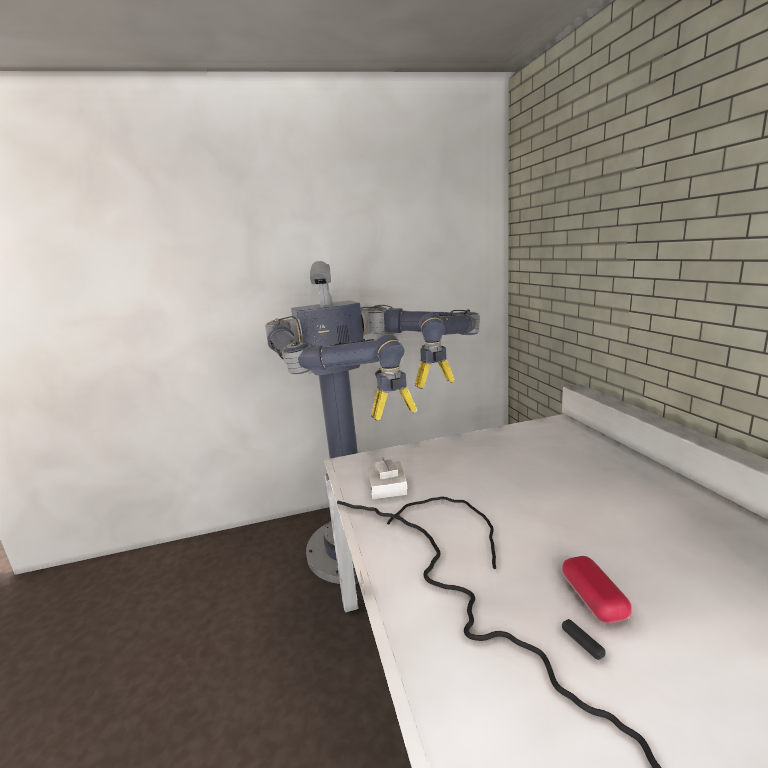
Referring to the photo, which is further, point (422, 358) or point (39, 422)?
point (39, 422)

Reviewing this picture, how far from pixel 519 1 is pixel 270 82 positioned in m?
1.188

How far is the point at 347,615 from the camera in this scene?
2023 mm

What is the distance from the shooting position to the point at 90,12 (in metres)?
1.538

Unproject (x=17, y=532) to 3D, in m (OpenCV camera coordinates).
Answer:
(-2.051, 0.831, 2.444)

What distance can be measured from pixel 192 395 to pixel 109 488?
72.3 centimetres

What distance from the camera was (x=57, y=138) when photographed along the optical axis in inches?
79.58

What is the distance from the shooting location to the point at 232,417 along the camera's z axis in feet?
8.443

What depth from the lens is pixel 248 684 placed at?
173.6 cm

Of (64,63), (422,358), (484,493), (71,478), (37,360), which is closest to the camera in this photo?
(484,493)

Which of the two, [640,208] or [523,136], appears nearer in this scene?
[640,208]

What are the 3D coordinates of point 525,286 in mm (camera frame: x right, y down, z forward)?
(843, -581, 2604)

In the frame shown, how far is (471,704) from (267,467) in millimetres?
2063

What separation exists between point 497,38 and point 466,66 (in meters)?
0.318

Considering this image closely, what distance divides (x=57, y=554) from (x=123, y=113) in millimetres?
2406

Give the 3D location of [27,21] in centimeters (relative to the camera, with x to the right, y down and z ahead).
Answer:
(-127.2, -129.4, 155.9)

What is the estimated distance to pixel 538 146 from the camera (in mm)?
2288

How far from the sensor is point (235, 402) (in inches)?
100.56

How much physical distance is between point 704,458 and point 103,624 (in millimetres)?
2658

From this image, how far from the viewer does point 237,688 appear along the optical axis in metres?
1.724

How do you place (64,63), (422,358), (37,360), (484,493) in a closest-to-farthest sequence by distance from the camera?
(484,493)
(422,358)
(64,63)
(37,360)

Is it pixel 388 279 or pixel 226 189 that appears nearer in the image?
pixel 226 189

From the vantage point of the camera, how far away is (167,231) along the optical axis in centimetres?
223.3
